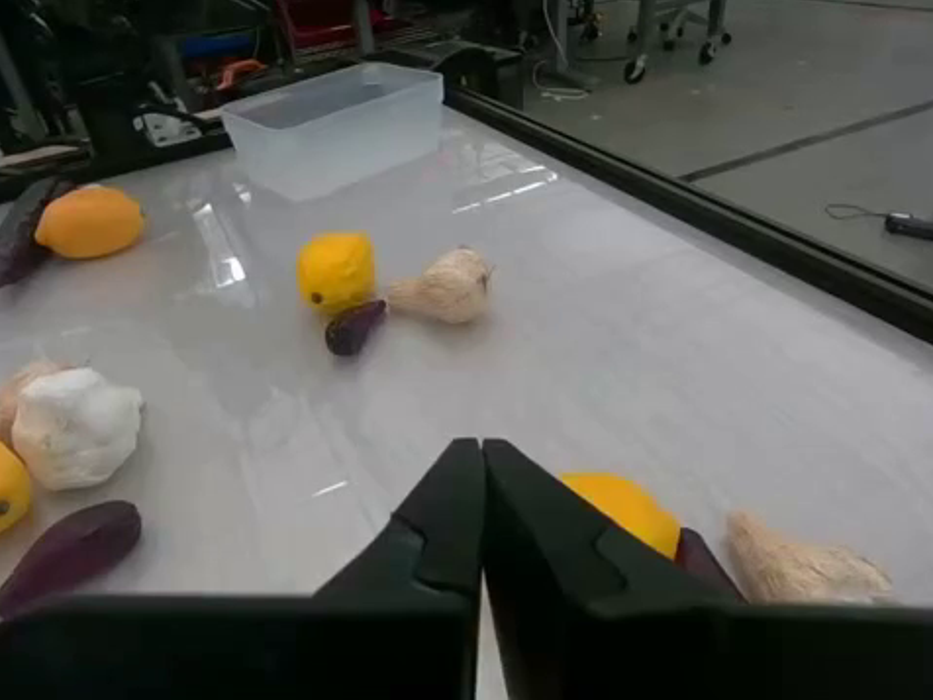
Is the white garlic-like bulb at x=79, y=414's width under 22 mm?
Options: Yes | No
No
Taking depth into account, what's the distance between the partly hidden eggplant at x=89, y=540 and the white garlic-like bulb at x=79, y=414?
Options: 61 mm | 98 mm | 158 mm | 255 mm
61 mm
